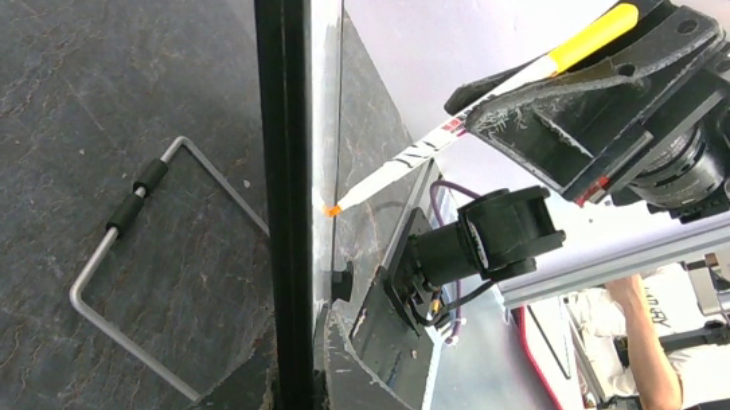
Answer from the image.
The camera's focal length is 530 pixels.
To grab the yellow-ended white marker at pixel 620,18, do I steer left or right?
Answer: Right
Forward gap along the tool axis between gripper tips and the yellow-ended white marker at pixel 620,18? Give it in centimetres.
Answer: Approximately 16 cm
